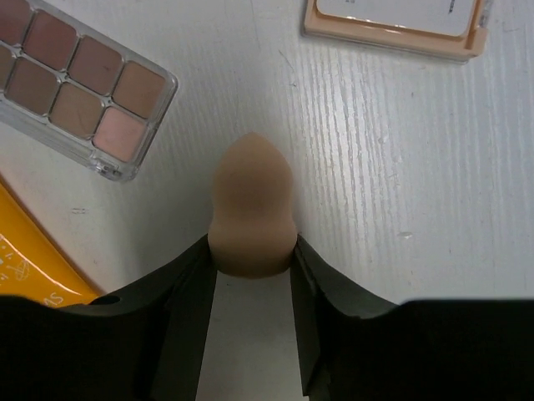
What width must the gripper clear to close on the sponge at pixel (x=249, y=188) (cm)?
3.1 cm
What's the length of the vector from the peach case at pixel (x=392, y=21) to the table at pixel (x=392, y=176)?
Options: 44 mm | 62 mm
62 mm
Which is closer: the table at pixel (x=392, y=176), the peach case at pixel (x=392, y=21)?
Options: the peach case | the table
the peach case
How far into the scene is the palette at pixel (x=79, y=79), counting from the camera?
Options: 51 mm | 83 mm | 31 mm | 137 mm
137 mm
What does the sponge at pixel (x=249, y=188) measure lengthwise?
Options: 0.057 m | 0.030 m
0.057 m
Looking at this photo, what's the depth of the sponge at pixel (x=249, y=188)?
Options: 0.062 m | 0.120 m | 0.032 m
0.120 m
